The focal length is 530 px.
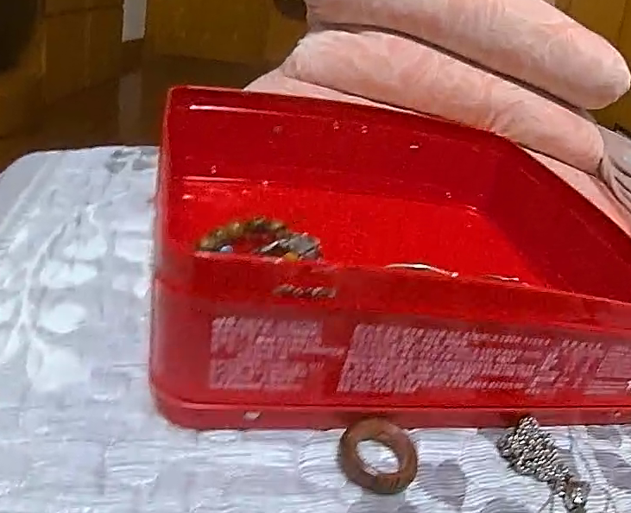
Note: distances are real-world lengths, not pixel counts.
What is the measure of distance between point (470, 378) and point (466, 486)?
3.9 centimetres

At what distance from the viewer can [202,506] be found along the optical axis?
0.143 meters

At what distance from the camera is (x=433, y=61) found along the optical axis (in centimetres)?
91.4

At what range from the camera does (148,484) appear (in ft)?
0.479

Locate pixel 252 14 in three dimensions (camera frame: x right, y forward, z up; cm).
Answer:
(-37.3, 349.2, 175.0)

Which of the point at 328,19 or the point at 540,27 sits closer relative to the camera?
the point at 540,27

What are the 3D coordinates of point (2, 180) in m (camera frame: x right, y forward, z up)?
(-0.213, 0.325, 0.065)

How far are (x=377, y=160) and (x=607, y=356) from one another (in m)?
0.225

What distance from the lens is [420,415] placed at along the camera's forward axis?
18.9 centimetres

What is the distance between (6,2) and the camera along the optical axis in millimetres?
1724

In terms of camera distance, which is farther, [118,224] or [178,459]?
[118,224]

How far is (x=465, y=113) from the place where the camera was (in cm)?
94.4

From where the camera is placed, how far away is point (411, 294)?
0.159m

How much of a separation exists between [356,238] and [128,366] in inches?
6.81

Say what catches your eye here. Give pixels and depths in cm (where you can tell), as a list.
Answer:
- leaf-patterned bedspread (82, 500): 13.4 cm
- pillows (453, 25): 86.9 cm
- wooden ring (379, 457)

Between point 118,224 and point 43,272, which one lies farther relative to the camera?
point 118,224

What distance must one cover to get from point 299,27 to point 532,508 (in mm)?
3729

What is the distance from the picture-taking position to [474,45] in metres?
0.888
